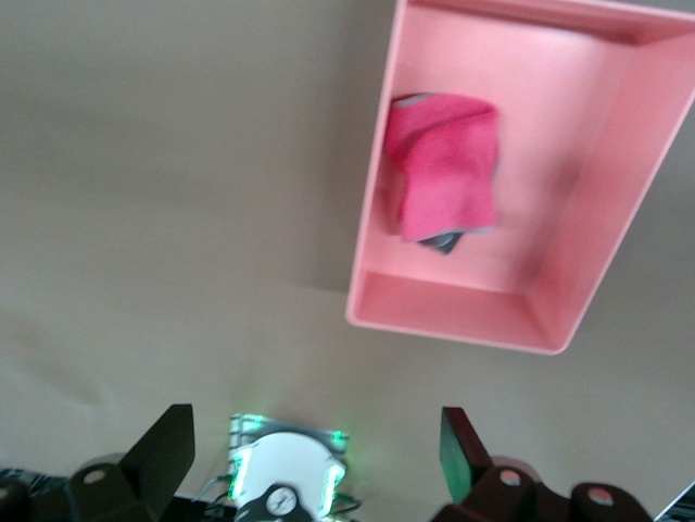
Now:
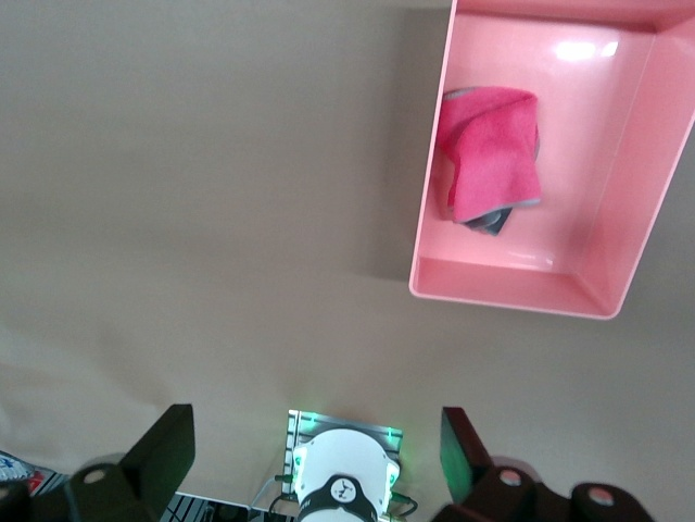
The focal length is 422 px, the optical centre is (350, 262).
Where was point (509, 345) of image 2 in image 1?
[458, 360]
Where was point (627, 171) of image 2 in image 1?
[590, 197]
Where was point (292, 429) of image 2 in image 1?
[235, 429]
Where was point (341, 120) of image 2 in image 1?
[279, 120]
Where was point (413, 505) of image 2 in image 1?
[355, 504]
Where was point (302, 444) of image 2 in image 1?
[246, 444]
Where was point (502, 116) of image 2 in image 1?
[458, 132]
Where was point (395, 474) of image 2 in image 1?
[341, 474]
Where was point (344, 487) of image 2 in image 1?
[283, 497]
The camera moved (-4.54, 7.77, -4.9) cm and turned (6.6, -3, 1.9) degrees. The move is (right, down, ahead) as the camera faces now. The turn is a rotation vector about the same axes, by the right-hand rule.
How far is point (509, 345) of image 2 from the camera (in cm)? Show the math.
Same point in image 1: (458, 360)
Lens distortion: small
Corrected for the turn = (458, 360) rotated by (-6.6, 3, -1.9) degrees = (490, 411)
Disparity in y = 411 - 345 = 66 px
Pixels from centre = 411 - 262 = 149 px
Depth = (focal length × move down - pixels from centre × move ahead) / disparity = (422 × 7.77 - 149 × (-4.9)) / 66 = (3278.94 - (-730.1)) / 66 = 4009.04 / 66 = 60.7 cm
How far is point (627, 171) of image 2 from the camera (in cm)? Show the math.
Same point in image 1: (590, 197)
Lens distortion: small
Corrected for the turn = (590, 197) rotated by (-6.6, 3, -1.9) degrees = (615, 236)
Disparity in y = 236 - 171 = 65 px
Pixels from centre = 236 - 262 = -26 px
Depth = (focal length × move down - pixels from centre × move ahead) / disparity = (422 × 7.77 - (-26) × (-4.9)) / 65 = (3278.94 - 127.4) / 65 = 3151.54 / 65 = 48.5 cm
